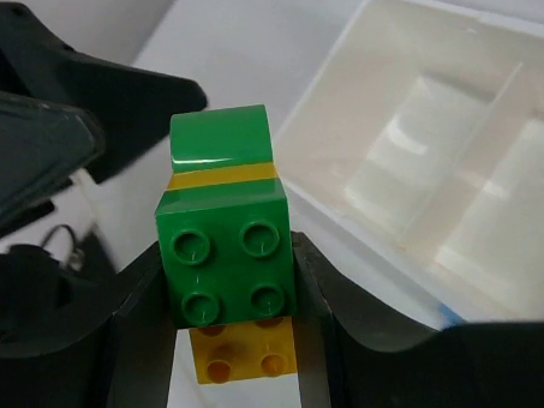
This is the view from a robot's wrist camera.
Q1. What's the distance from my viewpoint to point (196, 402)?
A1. It's roughly 16.4 inches from the lens.

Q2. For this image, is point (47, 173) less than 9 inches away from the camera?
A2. yes

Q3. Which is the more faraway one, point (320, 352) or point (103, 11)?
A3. That's point (103, 11).

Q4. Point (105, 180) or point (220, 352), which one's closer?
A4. Point (220, 352) sits closer.

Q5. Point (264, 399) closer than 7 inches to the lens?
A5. no

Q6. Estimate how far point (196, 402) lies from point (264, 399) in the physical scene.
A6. Estimated: 2.9 inches.

